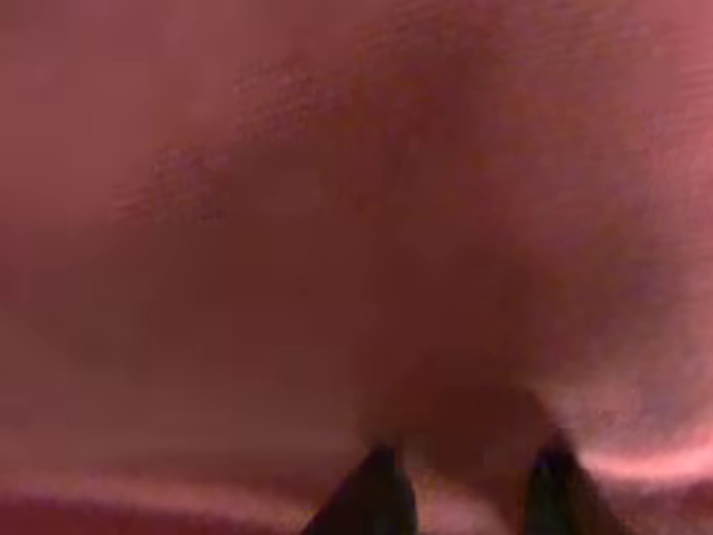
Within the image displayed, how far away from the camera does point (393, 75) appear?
8.2 centimetres

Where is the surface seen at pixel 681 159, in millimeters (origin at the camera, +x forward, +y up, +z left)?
(78, 11, -32)

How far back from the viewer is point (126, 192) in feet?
0.29

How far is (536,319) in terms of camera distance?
0.284 feet

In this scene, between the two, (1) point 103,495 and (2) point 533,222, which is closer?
(2) point 533,222

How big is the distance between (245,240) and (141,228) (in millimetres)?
11

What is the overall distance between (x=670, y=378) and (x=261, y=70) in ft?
0.17

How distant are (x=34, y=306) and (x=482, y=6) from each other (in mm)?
57

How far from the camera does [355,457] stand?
0.319 ft

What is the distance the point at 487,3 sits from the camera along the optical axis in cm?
7.8

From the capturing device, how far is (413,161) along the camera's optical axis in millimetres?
84

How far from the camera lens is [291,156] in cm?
8.6

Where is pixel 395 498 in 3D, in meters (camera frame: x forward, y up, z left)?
(0.088, -0.024, -0.004)

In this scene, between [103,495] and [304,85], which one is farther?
[103,495]

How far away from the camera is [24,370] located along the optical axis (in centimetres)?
9.8

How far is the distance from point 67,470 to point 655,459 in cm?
6.8

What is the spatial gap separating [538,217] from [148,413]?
4.9 cm

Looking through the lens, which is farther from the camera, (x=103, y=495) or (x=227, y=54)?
(x=103, y=495)

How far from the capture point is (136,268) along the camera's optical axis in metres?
0.09

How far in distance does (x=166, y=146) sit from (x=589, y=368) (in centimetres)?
5.0

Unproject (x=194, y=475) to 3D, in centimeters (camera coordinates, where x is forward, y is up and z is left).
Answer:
(10.3, -2.4, 1.8)
